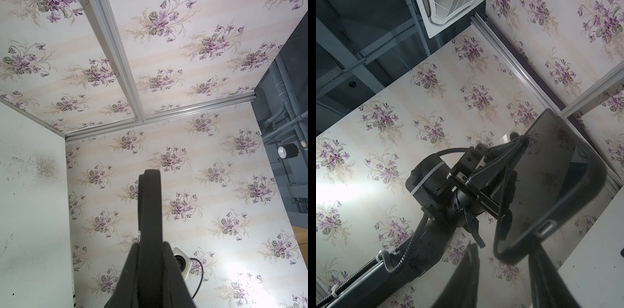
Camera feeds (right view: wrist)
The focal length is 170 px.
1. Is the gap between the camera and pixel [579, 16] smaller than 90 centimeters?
Yes.
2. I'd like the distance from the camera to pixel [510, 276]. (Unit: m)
0.653 meters.
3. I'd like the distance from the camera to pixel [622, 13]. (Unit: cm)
35.6 centimeters.
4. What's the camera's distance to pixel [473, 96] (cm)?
75.4 centimeters.
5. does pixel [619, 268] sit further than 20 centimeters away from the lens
Yes.
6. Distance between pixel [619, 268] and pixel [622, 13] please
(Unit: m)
0.618 meters.
